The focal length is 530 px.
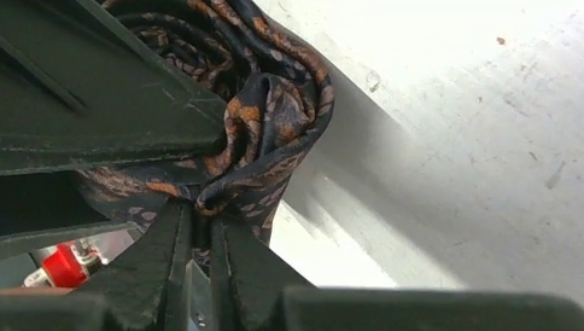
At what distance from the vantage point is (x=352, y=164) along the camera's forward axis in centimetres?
14.0

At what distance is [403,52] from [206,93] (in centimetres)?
4.9

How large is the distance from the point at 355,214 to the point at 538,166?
0.206 feet

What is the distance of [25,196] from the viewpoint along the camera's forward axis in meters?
0.151

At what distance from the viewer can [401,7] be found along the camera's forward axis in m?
0.100

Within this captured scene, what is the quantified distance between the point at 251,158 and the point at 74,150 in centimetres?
4.2

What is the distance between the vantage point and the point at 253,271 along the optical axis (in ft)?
0.300

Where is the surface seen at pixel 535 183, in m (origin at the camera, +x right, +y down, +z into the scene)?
(0.043, 0.003, 0.100)

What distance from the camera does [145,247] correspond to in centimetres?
10.1

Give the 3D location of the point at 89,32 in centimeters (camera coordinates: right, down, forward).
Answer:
(-5.4, -3.5, 13.2)

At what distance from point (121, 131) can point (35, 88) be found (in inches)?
0.99

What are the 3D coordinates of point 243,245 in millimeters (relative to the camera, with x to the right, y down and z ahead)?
(-10, 16, 104)

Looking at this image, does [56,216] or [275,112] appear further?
[56,216]

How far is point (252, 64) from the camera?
0.444 ft

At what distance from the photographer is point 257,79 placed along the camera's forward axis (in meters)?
0.124

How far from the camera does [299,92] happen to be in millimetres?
126

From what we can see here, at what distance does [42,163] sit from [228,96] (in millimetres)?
55

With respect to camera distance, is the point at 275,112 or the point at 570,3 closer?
the point at 570,3

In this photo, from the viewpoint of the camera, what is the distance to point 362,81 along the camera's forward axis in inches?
4.71

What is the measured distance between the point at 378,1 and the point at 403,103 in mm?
22

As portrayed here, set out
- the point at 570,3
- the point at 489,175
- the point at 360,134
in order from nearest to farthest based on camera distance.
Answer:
1. the point at 570,3
2. the point at 489,175
3. the point at 360,134

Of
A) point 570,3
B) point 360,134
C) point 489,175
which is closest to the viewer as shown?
point 570,3

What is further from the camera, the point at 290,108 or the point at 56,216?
the point at 56,216
